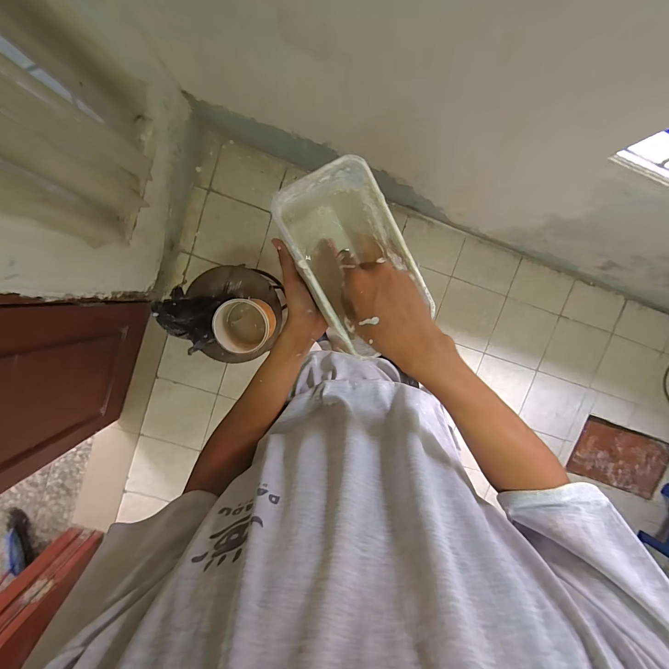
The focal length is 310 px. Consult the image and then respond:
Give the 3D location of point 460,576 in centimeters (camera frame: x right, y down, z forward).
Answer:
(8.1, 15.6, 20.1)

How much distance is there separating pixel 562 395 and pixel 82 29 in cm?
228.2

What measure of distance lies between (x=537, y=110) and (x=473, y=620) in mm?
1211

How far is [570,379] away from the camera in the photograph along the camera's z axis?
63.91 inches

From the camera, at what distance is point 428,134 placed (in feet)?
3.84

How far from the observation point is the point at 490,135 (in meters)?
1.04

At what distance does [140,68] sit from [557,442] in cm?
235.8

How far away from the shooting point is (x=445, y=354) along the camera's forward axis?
0.30 metres

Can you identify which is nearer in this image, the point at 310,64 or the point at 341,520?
the point at 341,520

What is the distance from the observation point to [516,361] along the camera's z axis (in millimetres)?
1617

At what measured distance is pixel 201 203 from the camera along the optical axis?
55.48 inches

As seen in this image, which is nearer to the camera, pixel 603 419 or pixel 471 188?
pixel 471 188

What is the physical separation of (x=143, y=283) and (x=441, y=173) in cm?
128.4

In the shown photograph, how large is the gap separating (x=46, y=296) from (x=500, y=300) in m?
1.77

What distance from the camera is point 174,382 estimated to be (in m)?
1.50

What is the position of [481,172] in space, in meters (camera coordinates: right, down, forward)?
(0.532, -0.583, 1.125)

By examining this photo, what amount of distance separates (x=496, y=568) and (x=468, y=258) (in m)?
1.52

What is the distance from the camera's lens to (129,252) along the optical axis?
114.9cm

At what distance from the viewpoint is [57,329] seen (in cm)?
94.1

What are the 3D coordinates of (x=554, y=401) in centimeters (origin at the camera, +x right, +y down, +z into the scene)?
(116.1, 35.5, 164.5)

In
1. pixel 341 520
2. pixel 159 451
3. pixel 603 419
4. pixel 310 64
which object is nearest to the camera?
pixel 341 520

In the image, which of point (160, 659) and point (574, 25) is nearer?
point (160, 659)

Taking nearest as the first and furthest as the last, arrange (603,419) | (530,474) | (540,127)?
(530,474) → (540,127) → (603,419)
